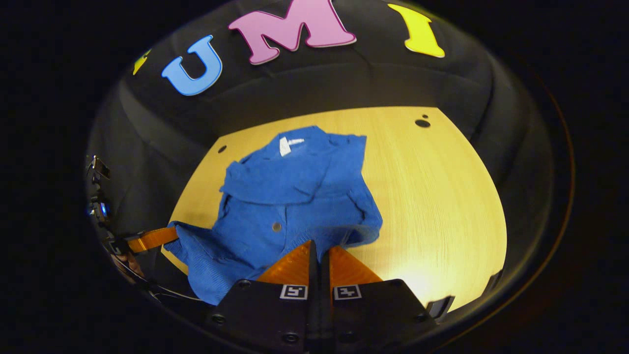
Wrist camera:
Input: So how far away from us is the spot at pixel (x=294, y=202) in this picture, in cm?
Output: 32.8 cm.
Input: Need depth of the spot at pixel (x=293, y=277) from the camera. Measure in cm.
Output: 8.1 cm.
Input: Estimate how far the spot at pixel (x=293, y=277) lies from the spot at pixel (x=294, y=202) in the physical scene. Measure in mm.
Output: 250 mm.
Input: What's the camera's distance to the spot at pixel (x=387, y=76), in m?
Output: 0.374 m.
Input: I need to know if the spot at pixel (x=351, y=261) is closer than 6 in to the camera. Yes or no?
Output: Yes.
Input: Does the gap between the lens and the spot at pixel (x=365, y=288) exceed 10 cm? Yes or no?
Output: No.
